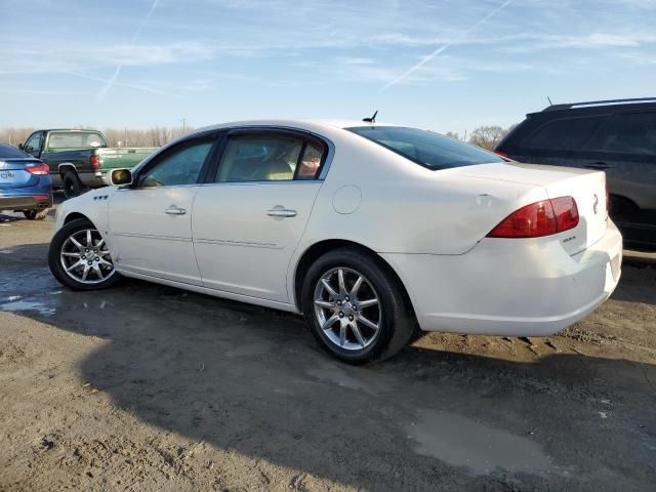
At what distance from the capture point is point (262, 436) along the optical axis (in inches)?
109

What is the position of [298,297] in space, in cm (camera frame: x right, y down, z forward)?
(-20, 35, 388)

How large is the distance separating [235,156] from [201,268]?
89 cm

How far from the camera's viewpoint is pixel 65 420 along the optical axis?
9.64ft

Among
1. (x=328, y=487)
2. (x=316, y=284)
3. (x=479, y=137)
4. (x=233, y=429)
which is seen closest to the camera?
(x=328, y=487)

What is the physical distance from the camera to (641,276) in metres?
5.98

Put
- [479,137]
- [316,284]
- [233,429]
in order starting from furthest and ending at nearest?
[479,137], [316,284], [233,429]

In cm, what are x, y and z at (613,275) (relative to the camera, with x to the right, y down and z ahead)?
(178, 18, 355)

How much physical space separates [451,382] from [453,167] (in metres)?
1.31

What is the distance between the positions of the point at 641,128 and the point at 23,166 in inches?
374

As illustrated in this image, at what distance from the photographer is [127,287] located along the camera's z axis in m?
5.52

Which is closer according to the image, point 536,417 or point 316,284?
point 536,417

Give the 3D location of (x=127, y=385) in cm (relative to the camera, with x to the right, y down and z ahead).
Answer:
(-117, 82, 334)

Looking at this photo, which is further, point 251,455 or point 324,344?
point 324,344

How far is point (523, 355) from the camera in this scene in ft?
12.4

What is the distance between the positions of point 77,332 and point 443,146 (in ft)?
9.91

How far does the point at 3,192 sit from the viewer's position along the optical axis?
31.7ft

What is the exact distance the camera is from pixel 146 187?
488 cm

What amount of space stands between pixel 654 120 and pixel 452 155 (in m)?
3.01

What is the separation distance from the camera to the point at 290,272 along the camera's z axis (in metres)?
3.82

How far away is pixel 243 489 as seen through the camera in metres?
2.37

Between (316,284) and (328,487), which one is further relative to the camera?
(316,284)

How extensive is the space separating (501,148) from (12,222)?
876cm
